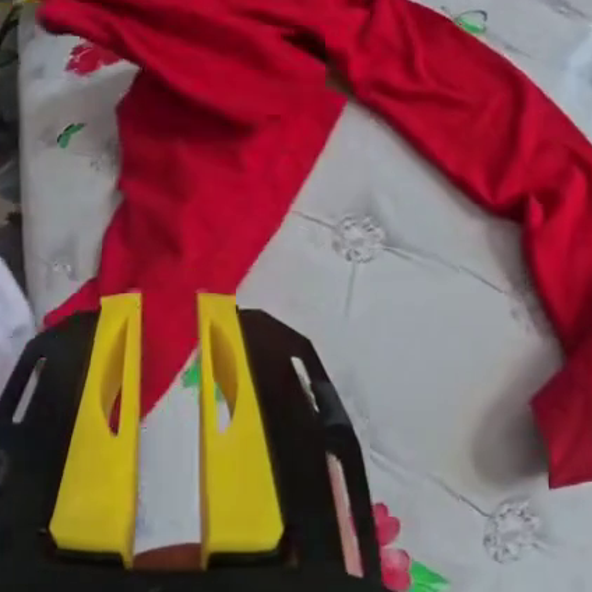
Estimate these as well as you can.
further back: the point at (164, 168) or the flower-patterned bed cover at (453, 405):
The point at (164, 168)
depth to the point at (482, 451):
21 cm
